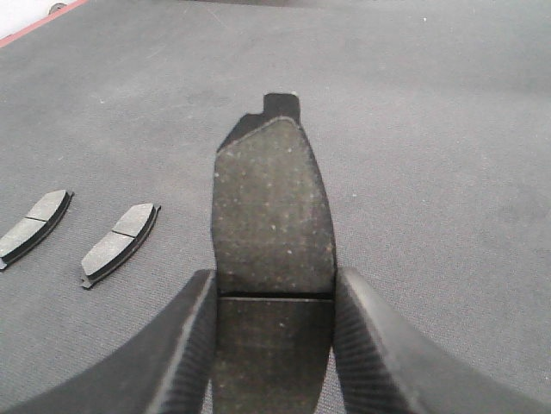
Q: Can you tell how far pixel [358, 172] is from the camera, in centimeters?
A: Pixel [358, 172] sits about 49.8 cm away.
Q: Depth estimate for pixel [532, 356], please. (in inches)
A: The depth is 12.8 in.
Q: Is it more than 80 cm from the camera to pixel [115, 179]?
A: Nope.
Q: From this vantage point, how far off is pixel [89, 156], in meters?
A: I'd estimate 0.573 m.
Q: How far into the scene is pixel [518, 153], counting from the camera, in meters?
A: Roughly 0.499 m from the viewpoint.
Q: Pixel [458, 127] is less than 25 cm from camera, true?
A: Nope.
